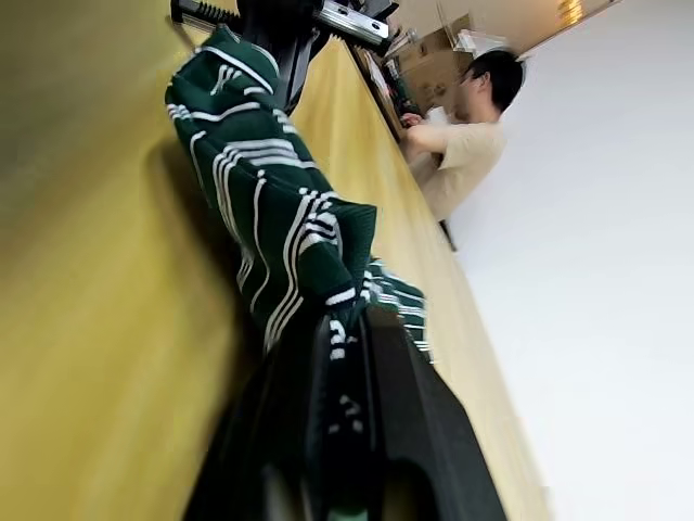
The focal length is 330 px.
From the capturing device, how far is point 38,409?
3.30 inches

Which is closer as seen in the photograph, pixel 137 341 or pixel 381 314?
pixel 381 314

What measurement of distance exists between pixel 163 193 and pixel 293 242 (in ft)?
0.269

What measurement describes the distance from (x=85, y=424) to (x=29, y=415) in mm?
13

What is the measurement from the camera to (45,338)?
0.090 metres

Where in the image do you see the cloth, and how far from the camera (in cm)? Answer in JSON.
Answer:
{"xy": [271, 206], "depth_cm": 10.3}

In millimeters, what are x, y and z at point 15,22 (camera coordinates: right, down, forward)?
(-123, -96, 115)

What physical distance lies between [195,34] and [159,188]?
0.488ft

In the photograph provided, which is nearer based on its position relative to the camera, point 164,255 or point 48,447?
point 48,447

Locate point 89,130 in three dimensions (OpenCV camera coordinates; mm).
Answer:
(-98, -57, 124)

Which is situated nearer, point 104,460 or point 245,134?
point 104,460

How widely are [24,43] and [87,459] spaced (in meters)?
0.145

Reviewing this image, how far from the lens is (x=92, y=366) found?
0.097 metres

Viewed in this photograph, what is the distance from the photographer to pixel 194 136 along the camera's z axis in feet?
0.417

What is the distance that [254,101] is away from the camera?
13.0cm

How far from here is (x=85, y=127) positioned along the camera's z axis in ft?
0.406

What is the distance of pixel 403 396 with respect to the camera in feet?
0.200

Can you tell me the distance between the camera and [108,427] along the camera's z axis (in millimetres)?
95
